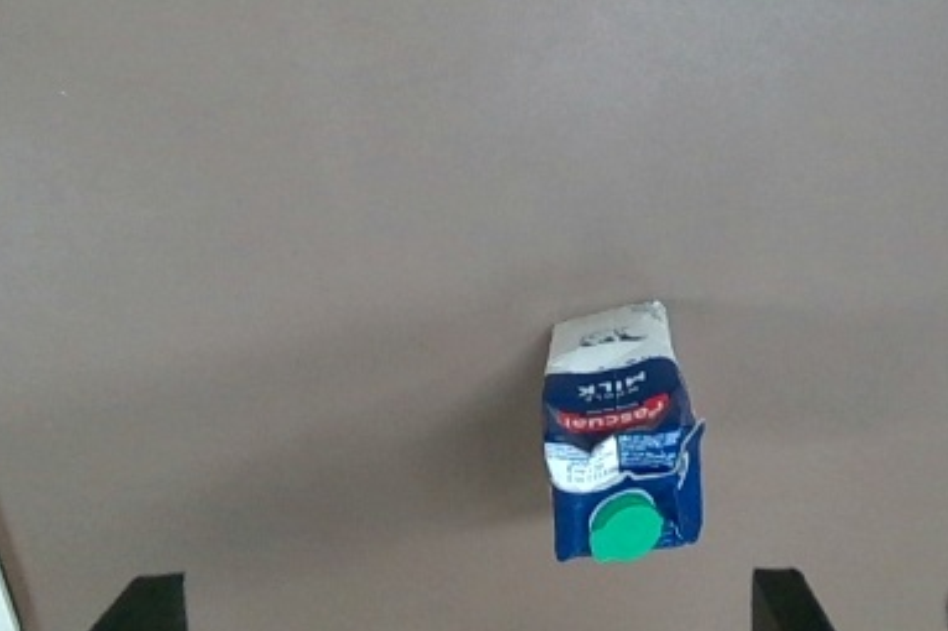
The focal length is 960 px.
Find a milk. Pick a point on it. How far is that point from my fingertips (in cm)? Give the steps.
Where the fingertips would meet: pixel (469, 587), depth ≈ 16.4 cm
Milk: pixel (620, 459), depth ≈ 43.2 cm
Ahead = object depth − fingertip depth = 43.2 − 16.4 = 26.8 cm
Right of the fingertips ≈ 5.0 cm
Down from the fingertips ≈ 3.9 cm
Total distance = √(ahead² + right² + down²) = √(26.8² + 5.0² + 3.9²) = 27.5 cm
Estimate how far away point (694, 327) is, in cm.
62.7
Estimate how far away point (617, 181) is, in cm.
61.9
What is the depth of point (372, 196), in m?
0.626
